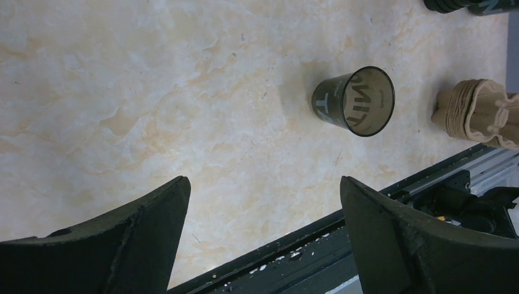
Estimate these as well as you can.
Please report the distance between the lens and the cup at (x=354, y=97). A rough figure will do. approximately 41 cm
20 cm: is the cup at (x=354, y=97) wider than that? no
